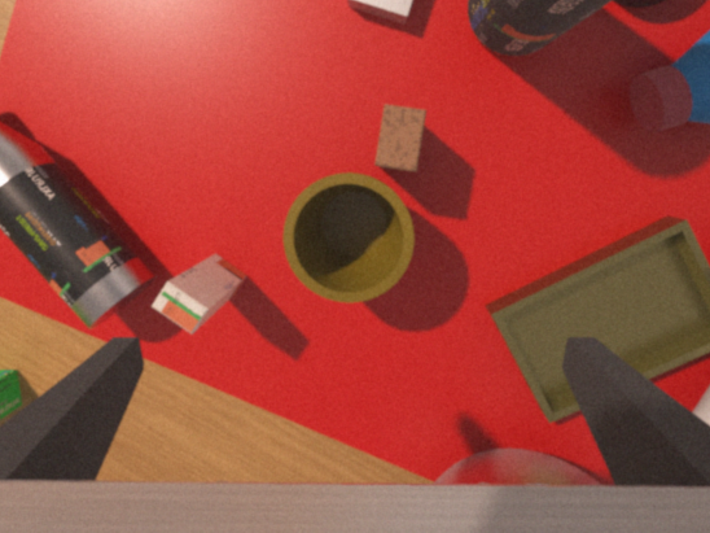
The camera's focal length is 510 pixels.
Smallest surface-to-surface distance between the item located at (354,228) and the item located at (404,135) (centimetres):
0.6 cm
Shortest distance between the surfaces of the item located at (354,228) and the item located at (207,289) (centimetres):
4.3 cm
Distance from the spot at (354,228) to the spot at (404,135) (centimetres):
7.5 cm
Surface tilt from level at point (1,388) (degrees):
90°
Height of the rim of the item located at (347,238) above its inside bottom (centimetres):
5.3 cm
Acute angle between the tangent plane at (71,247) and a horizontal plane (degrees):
28°
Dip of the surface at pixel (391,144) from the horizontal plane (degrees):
0°
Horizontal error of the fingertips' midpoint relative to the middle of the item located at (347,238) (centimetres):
1.1 cm
